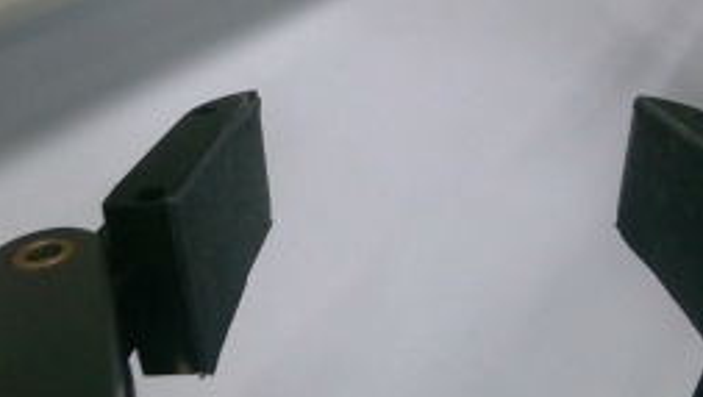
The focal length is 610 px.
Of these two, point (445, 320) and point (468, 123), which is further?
point (468, 123)

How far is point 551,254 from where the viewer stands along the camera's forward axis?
0.269 metres

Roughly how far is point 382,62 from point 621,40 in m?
0.177

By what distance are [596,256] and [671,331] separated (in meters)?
0.049

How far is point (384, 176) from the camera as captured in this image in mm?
258

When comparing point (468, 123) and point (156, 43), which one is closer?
point (156, 43)

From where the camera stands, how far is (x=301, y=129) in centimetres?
25.4

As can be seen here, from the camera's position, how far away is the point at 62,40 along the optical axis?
234 millimetres

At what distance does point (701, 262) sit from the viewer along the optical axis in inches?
3.30

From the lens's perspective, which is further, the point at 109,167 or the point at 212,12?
the point at 212,12

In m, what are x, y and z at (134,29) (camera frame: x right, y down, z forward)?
(-0.087, -0.069, 0.248)

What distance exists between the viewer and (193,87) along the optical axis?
245 millimetres

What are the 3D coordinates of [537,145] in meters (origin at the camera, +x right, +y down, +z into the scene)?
(0.094, -0.027, 0.296)

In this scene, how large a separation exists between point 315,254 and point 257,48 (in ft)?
0.315

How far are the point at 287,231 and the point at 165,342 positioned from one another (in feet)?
0.488

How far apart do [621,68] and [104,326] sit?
354 millimetres

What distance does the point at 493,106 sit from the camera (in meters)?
0.297

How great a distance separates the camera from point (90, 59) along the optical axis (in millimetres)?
235

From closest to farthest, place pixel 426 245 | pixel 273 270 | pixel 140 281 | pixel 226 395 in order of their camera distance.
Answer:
1. pixel 140 281
2. pixel 226 395
3. pixel 273 270
4. pixel 426 245

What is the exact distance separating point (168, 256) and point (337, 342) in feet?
0.491

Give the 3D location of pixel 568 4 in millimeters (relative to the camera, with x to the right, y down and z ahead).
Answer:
(136, -122, 359)

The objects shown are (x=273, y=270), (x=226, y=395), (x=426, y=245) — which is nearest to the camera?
(x=226, y=395)

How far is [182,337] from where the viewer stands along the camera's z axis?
8.3cm
